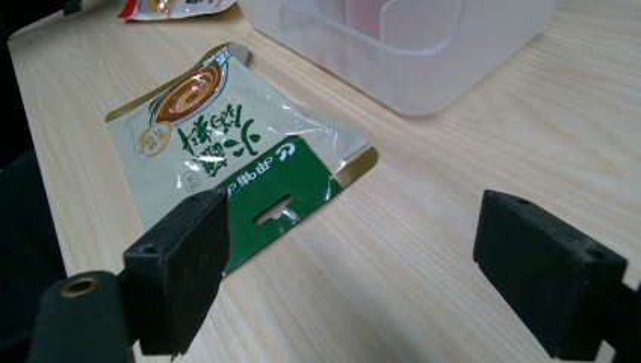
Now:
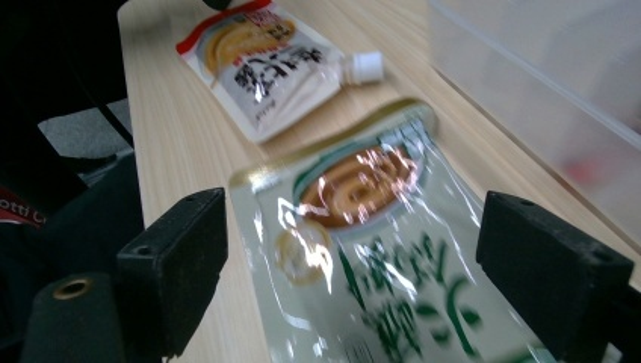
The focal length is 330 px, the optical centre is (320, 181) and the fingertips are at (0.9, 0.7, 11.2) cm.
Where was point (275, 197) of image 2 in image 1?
[138, 117]
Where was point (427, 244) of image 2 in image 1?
[230, 109]
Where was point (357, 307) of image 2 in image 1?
[189, 156]
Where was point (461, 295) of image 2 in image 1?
[250, 128]
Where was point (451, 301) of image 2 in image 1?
[244, 133]
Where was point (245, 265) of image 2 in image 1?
[118, 162]
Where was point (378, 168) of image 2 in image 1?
[202, 79]
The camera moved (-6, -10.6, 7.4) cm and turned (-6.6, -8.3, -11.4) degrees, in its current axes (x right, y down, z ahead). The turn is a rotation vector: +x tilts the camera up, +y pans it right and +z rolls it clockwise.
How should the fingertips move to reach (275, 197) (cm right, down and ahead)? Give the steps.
Match in image 1: (138, 117)
Lens distortion: small
With the camera's turn undone = (138, 117) rotated by (6.6, 8.3, 11.4) degrees = (210, 53)
Disparity in y = 53 - 197 = -144 px
Pixels from centre = 53 - 181 = -128 px
Depth = (focal length · move down - pixels from centre · move ahead) / disparity = (330 · (-10.6) - (-128) · 7.4) / (-144) = (-3498 - (-947.2)) / (-144) = -2550.8 / (-144) = 17.7 cm
Right of the camera = (x - centre x) · depth / focal length = (275 - 320) · 17.7 / 330 = -2.4 cm
Down from the camera = (y - centre y) · depth / focal length = (197 - 181) · 17.7 / 330 = 0.9 cm
Offset = (right, down, depth) - fingertips = (-2.4, 0.9, 17.7) - (0.9, 0.7, 11.2) = (-3.3, 0.2, 6.5) cm
Would the fingertips close on that exact spot? no
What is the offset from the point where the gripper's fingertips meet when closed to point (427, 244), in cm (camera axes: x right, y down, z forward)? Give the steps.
Match in image 1: (230, 109)
Lens distortion: small
With the camera's turn undone = (230, 109) rotated by (6.6, 8.3, 11.4) degrees = (297, 59)
Disparity in y = 59 - 244 = -185 px
Pixels from centre = 59 - 181 = -122 px
Depth = (focal length · move down - pixels from centre · move ahead) / disparity = (330 · (-10.6) - (-122) · 7.4) / (-185) = (-3498 - (-902.8)) / (-185) = -2595.2 / (-185) = 14.0 cm
Right of the camera = (x - centre x) · depth / focal length = (427 - 320) · 14.0 / 330 = 4.5 cm
Down from the camera = (y - centre y) · depth / focal length = (244 - 181) · 14.0 / 330 = 2.7 cm
Offset = (right, down, depth) - fingertips = (4.5, 2.7, 14.0) - (0.9, 0.7, 11.2) = (3.6, 2.0, 2.8) cm
Would the fingertips close on that exact spot? no
